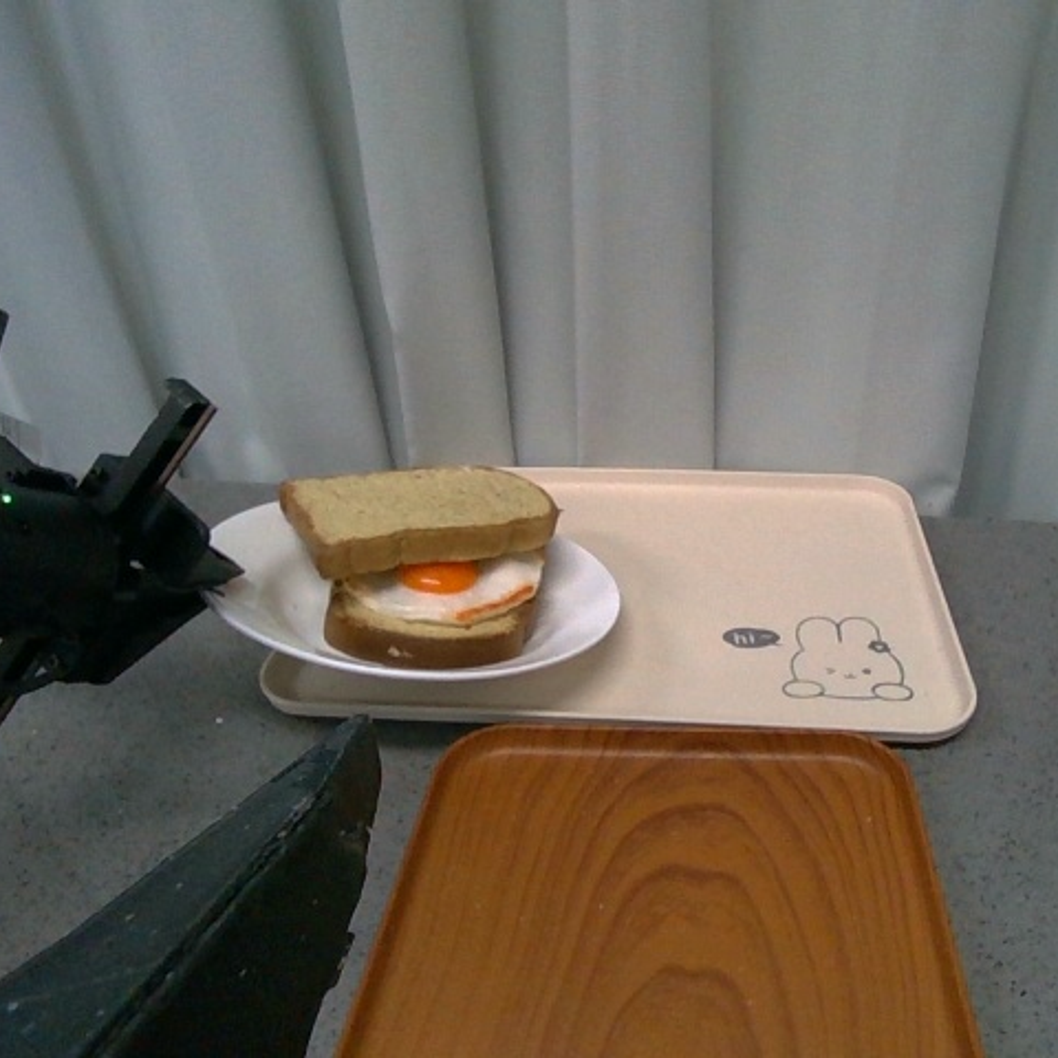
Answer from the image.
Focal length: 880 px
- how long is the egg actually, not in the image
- about 0.091 m
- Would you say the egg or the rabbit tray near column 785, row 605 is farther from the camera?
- the rabbit tray
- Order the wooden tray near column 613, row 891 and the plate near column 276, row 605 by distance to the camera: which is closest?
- the wooden tray
